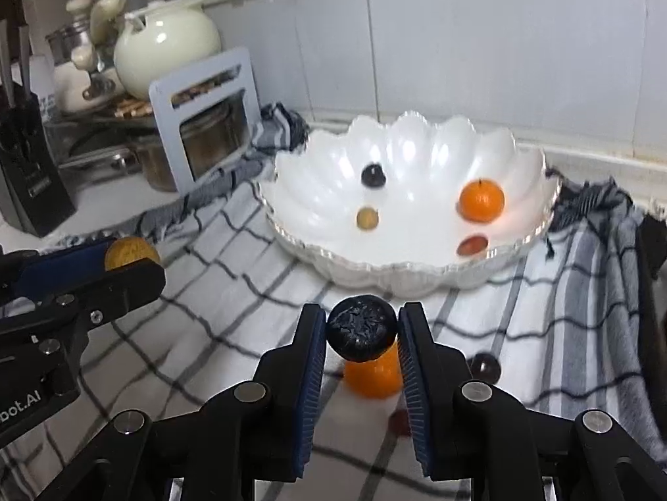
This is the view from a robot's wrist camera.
**Coming at the dark wrinkled fruit near <485, 369> from the same side as the knife block near <27, 187>: is that the left or right in the camera image?**
left

**Suppose a lens blur is added that grows stronger with distance from the camera. Which of the small wrinkled black fruit near <360, 324> or the knife block near <27, 187> would be more blurred?**
the knife block

**If the dark wrinkled fruit near <485, 369> were turned to face the small wrinkled black fruit near <360, 324>, would it be facing to the right or left in the photo?**
left

**Taking error as where the robot ended minus where it should be, in image x increasing rightward: if it should be at the small wrinkled black fruit near <360, 324> but ended at the knife block near <27, 187>, is the error negative or positive?**
negative

